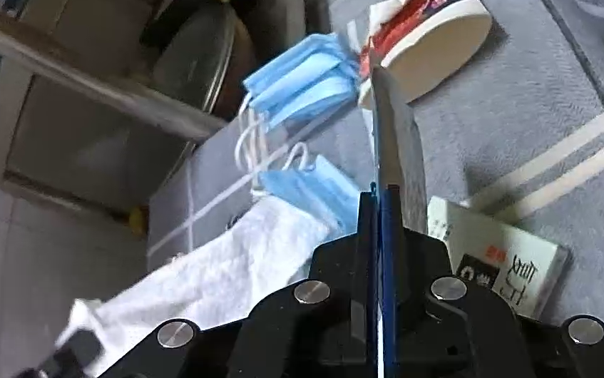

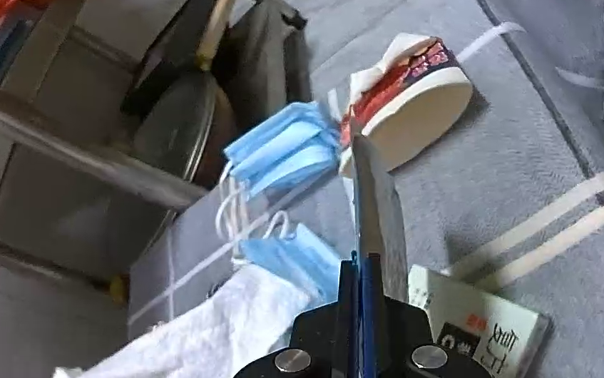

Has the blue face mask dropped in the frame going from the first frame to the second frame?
yes
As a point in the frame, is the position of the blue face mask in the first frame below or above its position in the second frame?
above
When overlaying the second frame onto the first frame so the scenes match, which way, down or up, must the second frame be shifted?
up
